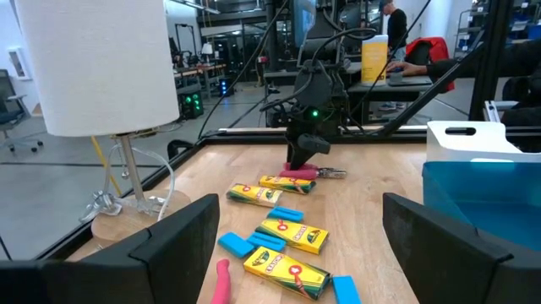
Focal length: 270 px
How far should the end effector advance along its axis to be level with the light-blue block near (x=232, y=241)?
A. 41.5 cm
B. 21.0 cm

B.

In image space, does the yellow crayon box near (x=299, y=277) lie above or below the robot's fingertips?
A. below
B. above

A.

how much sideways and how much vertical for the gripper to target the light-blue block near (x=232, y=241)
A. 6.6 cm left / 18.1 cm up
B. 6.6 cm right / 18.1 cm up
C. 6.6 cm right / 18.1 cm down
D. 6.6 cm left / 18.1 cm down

D.

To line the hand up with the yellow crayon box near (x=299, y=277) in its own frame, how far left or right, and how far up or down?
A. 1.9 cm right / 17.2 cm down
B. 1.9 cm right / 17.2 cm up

A.

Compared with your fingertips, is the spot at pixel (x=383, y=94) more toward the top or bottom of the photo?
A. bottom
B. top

B.

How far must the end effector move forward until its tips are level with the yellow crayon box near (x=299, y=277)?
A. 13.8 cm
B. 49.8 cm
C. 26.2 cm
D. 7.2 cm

A.

